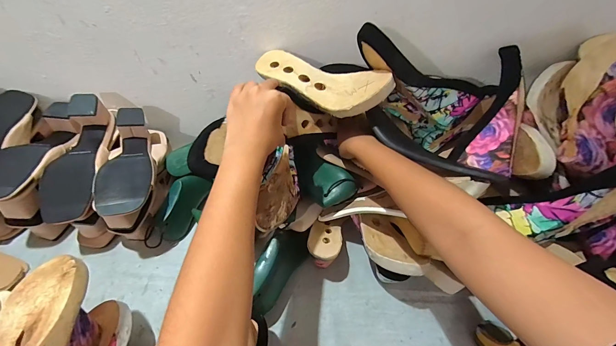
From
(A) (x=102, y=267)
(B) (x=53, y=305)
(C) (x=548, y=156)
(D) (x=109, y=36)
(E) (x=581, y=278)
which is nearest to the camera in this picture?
(E) (x=581, y=278)

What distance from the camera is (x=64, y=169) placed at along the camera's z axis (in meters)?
0.530

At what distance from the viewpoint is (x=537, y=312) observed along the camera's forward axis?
8.36 inches

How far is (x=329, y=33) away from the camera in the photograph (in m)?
0.470

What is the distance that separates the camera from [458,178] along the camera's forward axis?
0.391m

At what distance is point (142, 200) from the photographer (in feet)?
1.602

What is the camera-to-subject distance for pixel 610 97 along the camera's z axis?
0.401 meters

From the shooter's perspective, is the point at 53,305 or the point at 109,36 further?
the point at 109,36

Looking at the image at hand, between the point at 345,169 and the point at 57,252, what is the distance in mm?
602

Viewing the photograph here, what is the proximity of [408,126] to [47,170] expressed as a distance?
26.19 inches

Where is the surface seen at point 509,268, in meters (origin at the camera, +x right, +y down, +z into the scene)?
(0.171, 0.081, 0.239)

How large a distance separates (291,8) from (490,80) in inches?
15.37

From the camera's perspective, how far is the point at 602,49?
44.1 cm

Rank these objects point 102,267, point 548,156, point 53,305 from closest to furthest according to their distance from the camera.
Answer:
point 53,305 → point 548,156 → point 102,267

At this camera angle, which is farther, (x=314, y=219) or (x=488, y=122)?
(x=314, y=219)

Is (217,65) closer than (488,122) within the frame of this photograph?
No

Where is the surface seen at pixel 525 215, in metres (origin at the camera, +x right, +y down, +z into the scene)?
(0.318, 0.062, 0.412)

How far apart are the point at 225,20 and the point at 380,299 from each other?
0.564 meters

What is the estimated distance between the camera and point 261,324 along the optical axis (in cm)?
42.5

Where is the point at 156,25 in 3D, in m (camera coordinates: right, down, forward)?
(-0.254, -0.247, 0.474)

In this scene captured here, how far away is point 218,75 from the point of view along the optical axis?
0.545 meters

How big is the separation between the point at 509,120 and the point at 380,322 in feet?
1.319

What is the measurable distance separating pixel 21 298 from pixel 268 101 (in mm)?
363
